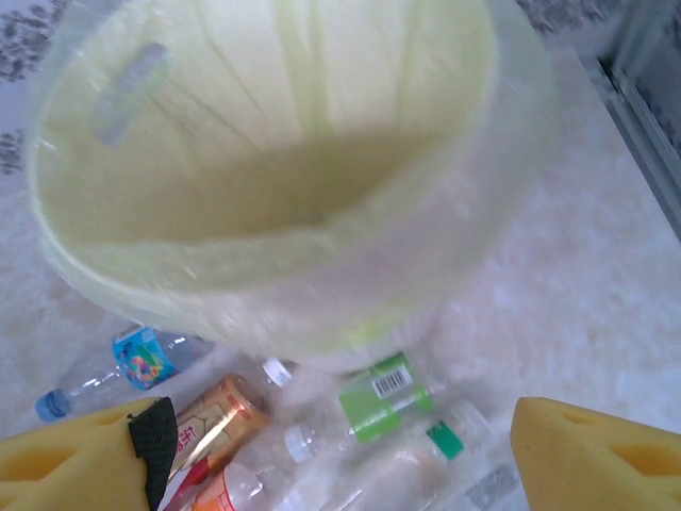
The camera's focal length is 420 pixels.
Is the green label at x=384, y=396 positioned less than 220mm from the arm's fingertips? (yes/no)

No

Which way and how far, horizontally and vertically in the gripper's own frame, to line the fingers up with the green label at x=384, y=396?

39mm right, 198mm down

